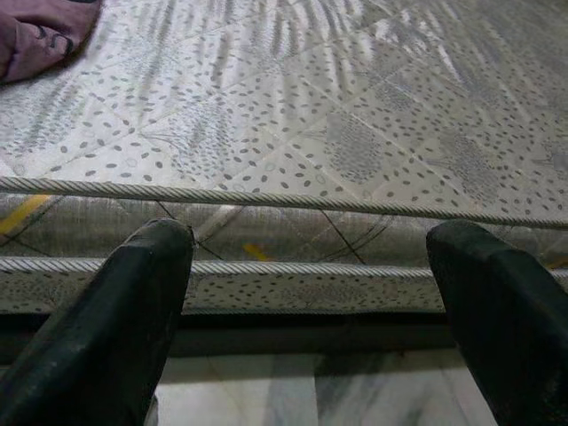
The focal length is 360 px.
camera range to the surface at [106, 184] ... 287 millimetres.
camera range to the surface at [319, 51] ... 478 millimetres.
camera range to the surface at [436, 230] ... 100 millimetres.
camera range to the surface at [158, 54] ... 401 millimetres.
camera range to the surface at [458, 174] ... 402 millimetres.
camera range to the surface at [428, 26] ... 606 millimetres.
